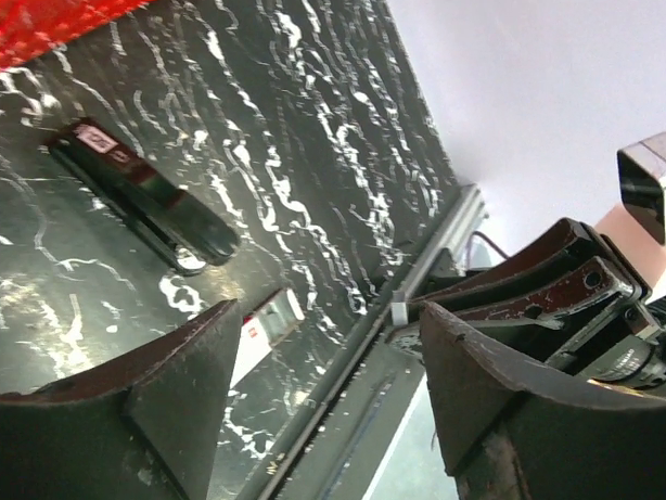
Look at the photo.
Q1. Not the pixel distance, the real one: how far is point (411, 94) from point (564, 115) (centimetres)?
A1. about 26.2 cm

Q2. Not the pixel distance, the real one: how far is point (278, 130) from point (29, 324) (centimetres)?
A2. about 30.4 cm

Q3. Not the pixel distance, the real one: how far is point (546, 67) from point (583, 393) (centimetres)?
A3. about 75.9 cm

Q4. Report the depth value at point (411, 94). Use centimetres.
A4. about 71.5 cm

